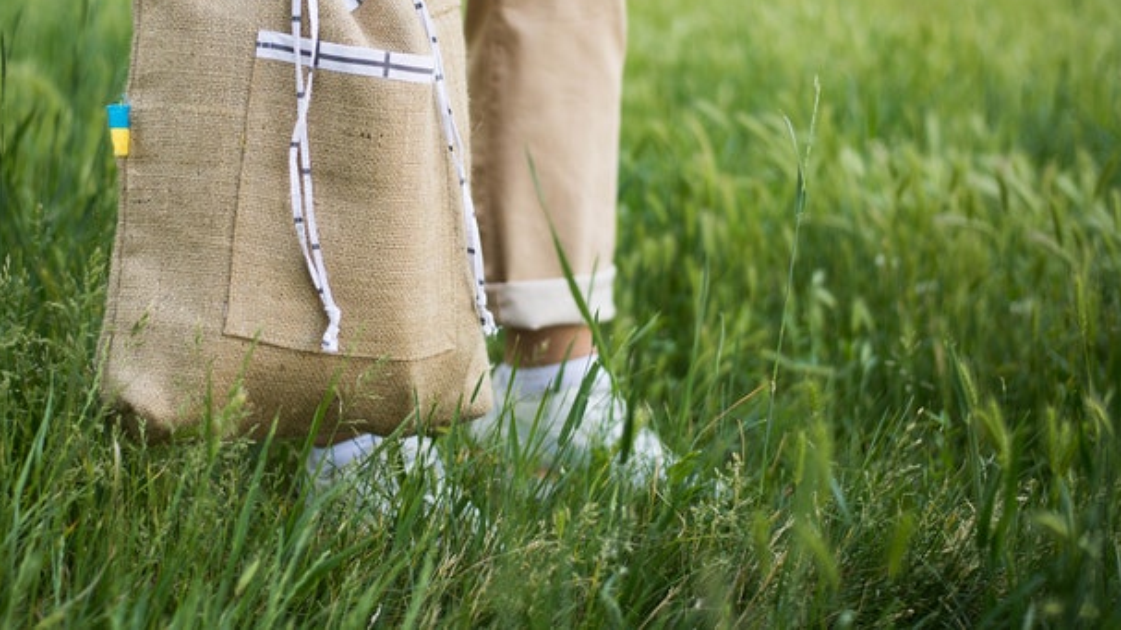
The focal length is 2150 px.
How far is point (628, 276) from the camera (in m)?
2.771
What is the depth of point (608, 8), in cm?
238.4
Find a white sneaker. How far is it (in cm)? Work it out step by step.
Position in the image: (567, 418)
Opposite edges: (492, 396), (667, 451)
Size in the image = sqrt((667 - 492)**2 + (451 - 396)**2) = 183 px
Actual size ~ 19.3 cm
Depth = focal length * actual size / size in the image = 2150 * 19.3 / 183 = 226.7 cm
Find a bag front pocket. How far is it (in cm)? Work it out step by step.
Position in the image: (351, 215)
Opposite edges: (333, 45), (362, 355)
Size in the image = sqrt((362 - 333)**2 + (355 - 45)**2) = 311 px
Actual size ~ 28.3 cm
Depth = focal length * actual size / size in the image = 2150 * 28.3 / 311 = 195.6 cm
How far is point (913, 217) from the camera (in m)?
2.950
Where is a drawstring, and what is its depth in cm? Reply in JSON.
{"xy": [300, 133], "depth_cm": 193.6}
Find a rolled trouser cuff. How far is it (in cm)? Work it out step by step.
Position in the image: (551, 302)
Opposite edges: (492, 307), (612, 296)
Size in the image = sqrt((612 - 492)**2 + (307 - 296)**2) = 121 px
Actual size ~ 13.1 cm
Depth = focal length * actual size / size in the image = 2150 * 13.1 / 121 = 232.8 cm
